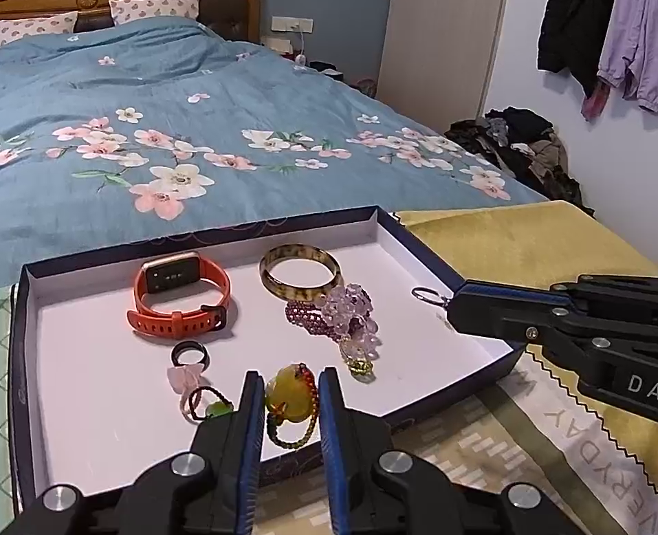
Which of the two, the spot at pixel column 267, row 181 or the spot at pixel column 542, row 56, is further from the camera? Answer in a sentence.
My answer is the spot at pixel column 542, row 56.

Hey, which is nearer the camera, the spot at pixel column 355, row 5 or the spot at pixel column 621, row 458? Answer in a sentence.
The spot at pixel column 621, row 458 is in front.

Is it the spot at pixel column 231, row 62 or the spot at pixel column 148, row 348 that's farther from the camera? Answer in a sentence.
That's the spot at pixel column 231, row 62.

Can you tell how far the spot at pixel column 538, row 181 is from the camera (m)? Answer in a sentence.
Its depth is about 1.48 meters.

